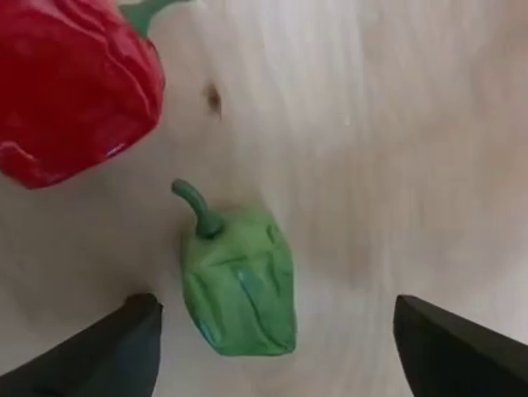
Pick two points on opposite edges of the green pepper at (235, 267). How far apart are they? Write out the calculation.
Physical size ~ 2.2 cm
Edges: (181, 272), (292, 262)
Size in the image = sqrt((292 - 181)**2 + (272 - 262)**2) = 111 px
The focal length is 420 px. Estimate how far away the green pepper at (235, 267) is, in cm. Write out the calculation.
Distance from the camera = focal length * physical size / size in the image = 420 * 2.2 / 111 = 8.3 cm
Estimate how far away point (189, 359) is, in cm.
11.6
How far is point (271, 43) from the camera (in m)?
0.090
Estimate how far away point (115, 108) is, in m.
0.068
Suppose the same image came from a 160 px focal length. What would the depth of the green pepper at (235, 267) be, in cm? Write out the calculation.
Distance from the camera = focal length * physical size / size in the image = 160 * 2.2 / 111 = 3.2 cm
